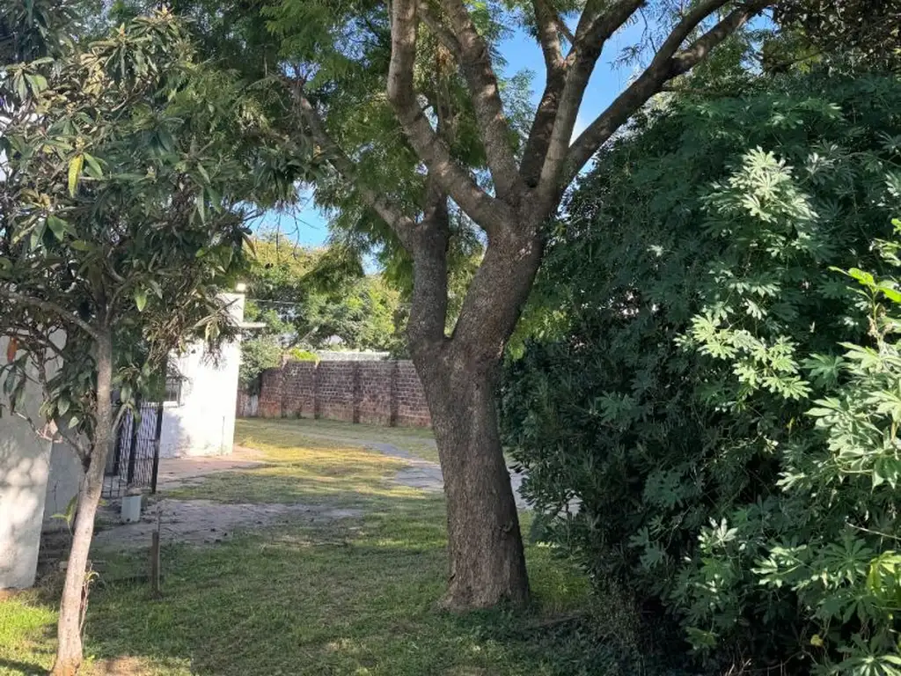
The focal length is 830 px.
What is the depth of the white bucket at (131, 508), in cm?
1013.3
